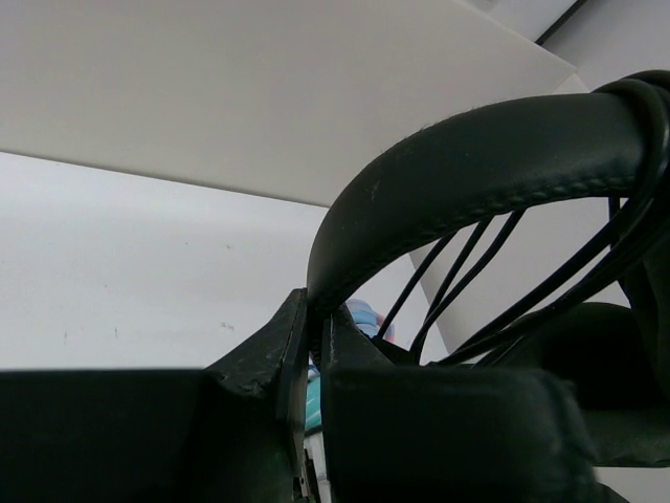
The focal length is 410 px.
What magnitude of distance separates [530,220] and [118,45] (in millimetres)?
834

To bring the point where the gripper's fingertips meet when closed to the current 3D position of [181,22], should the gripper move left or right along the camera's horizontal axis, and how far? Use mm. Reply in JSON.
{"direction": "left", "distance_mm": 201}

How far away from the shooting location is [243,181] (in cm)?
87.9

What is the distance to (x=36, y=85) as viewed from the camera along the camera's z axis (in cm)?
57.5

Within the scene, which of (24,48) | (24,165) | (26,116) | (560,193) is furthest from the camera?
(24,165)

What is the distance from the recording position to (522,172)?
0.270 ft

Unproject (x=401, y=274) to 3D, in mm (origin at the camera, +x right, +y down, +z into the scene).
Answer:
(173, 49, 1073)

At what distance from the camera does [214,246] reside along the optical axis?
0.791 meters

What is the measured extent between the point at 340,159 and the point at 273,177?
0.150 meters

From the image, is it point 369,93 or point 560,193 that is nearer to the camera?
point 560,193

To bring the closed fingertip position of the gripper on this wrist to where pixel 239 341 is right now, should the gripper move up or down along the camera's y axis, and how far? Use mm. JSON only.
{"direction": "down", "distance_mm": 133}

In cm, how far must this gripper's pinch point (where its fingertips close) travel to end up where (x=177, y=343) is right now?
57.4

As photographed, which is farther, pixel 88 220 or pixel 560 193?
pixel 88 220

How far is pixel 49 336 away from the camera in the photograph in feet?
1.831

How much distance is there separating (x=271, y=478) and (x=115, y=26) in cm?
63.4

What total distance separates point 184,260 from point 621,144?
2.414 ft

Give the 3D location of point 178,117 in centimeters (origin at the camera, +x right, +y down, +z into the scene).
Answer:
(-26.3, -23.1, 68.7)

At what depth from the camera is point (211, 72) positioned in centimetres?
62.8

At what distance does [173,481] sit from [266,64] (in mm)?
688

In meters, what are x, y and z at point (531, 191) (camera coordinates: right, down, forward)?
(0.039, -0.013, 0.082)

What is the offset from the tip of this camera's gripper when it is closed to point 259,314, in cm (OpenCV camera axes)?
(-13.5, 9.4, 61.7)

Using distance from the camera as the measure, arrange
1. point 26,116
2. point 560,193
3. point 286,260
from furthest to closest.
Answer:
point 286,260 → point 26,116 → point 560,193

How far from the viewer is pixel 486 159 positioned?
0.284ft

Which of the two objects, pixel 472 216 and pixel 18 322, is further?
pixel 18 322

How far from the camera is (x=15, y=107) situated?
597mm

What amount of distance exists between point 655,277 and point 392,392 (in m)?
0.138

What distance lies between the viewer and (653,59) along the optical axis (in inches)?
26.00
